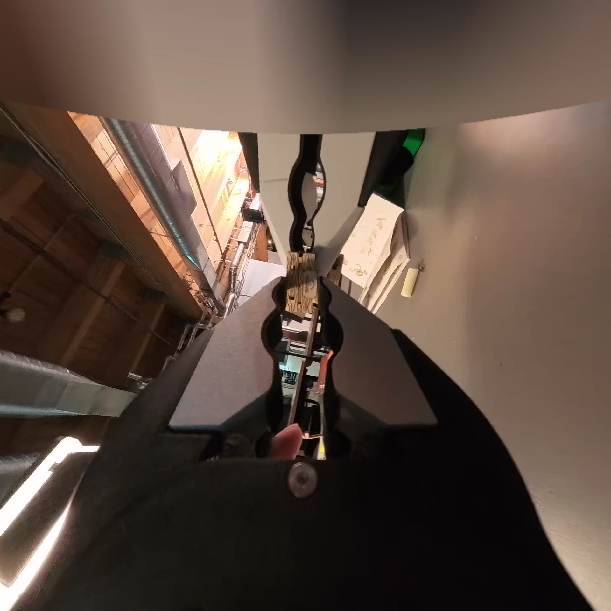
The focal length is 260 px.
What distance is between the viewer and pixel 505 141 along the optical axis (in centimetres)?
15.7

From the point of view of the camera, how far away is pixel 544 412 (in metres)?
0.101

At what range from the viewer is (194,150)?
4280mm

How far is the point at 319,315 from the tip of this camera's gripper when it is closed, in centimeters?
224.3

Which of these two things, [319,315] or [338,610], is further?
[319,315]

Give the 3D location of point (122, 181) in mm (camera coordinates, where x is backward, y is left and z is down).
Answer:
(-3367, 2397, -1628)

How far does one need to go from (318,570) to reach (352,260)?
418 mm

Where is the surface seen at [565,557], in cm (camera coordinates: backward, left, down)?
(-8.4, -8.6, 8.3)

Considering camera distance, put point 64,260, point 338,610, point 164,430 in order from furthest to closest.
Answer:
point 64,260
point 164,430
point 338,610

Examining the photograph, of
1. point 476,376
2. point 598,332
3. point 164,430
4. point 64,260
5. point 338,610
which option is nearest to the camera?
point 338,610

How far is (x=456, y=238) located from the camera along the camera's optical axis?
191 mm

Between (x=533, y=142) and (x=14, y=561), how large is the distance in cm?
73.9

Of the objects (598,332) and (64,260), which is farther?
(64,260)

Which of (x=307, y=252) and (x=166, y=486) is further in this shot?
(x=307, y=252)

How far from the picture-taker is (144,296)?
14.071 feet

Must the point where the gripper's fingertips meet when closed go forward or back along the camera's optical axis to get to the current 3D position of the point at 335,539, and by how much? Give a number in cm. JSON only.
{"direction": "back", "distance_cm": 10.9}

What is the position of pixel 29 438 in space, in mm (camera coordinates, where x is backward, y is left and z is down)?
(-2795, 3006, 1455)

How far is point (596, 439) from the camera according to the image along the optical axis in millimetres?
83

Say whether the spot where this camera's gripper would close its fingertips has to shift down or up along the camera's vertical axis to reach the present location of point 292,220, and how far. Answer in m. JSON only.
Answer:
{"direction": "up", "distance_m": 0.033}

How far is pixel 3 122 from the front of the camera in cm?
194.6

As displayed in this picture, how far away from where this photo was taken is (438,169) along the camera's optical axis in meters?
0.249

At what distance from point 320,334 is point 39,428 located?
3.349 metres

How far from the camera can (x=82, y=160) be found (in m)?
2.200

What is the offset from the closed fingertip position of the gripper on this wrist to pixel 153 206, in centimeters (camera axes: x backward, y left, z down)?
(-291.2, 181.3, -116.6)

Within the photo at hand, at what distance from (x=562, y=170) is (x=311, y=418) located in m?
3.030

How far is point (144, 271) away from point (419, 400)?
4.432 m

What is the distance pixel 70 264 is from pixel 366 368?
12.661 ft
